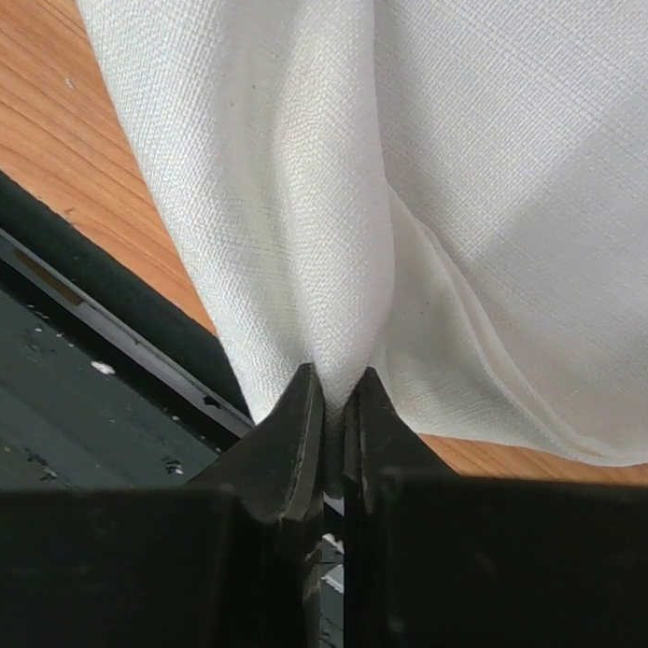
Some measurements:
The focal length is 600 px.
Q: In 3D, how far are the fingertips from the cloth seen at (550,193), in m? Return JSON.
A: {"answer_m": 0.066}
